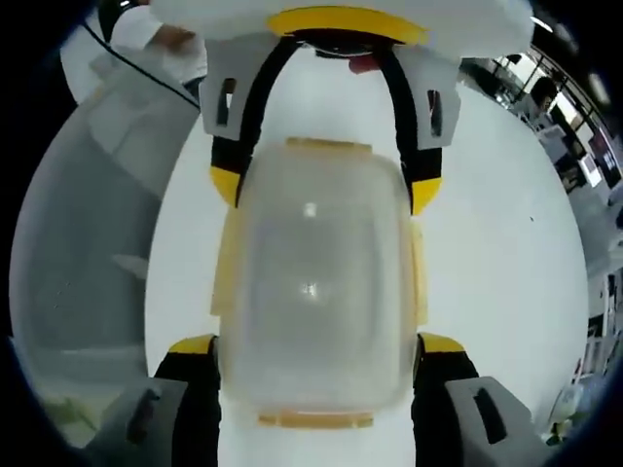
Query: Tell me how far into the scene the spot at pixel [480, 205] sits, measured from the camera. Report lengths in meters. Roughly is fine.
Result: It's 0.22 m away.
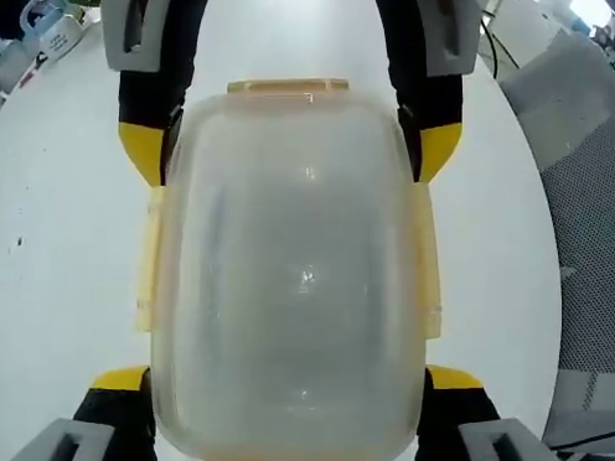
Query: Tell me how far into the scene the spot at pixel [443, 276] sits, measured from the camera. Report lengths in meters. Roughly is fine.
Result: It's 0.16 m away.
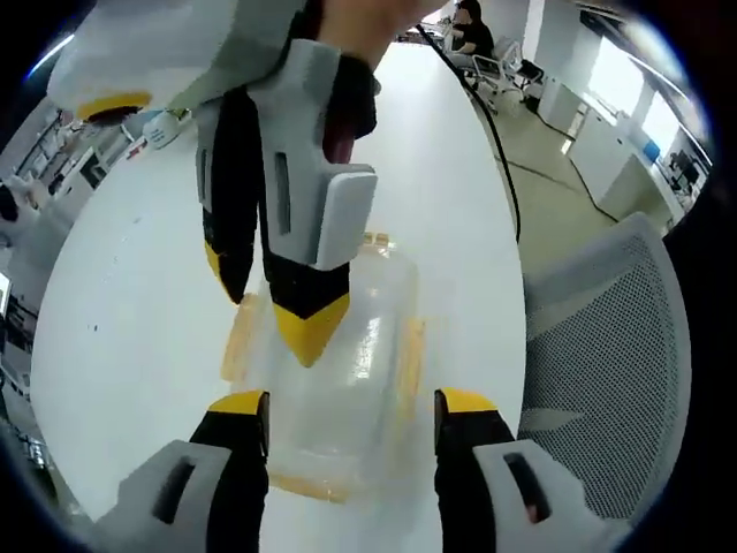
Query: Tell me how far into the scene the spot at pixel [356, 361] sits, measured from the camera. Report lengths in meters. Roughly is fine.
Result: It's 0.21 m away.
